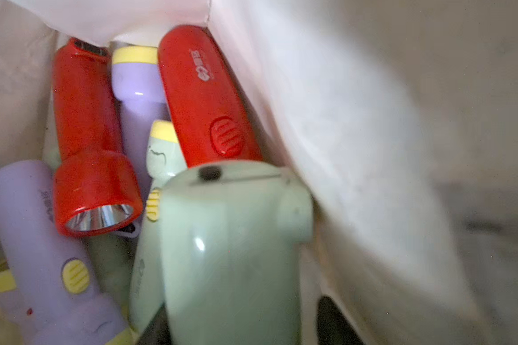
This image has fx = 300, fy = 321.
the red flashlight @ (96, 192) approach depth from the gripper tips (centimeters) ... 6.2
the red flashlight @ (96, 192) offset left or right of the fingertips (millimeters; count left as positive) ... 71
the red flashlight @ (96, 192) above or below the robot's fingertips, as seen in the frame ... above
